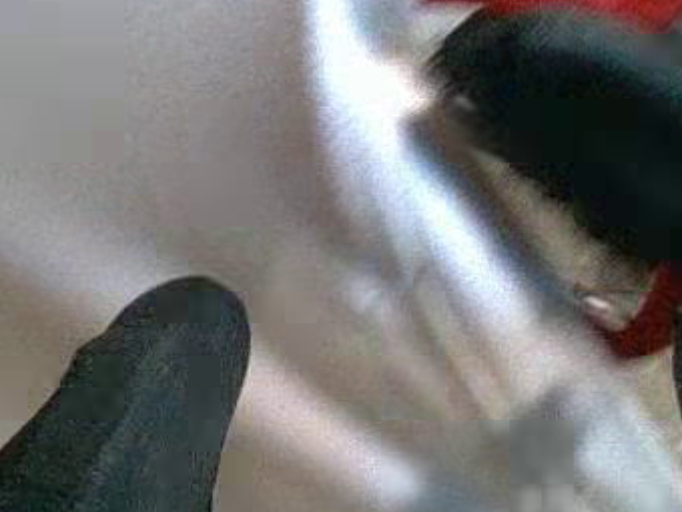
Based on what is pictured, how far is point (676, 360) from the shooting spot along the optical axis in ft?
0.330

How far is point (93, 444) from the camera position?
2.60 inches

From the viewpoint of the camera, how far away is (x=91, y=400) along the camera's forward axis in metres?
0.072

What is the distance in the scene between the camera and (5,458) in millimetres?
66

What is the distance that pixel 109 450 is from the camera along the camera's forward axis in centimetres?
6.6

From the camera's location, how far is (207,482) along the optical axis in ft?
0.317

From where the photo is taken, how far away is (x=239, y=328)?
10.3 centimetres

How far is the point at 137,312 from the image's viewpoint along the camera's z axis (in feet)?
0.292
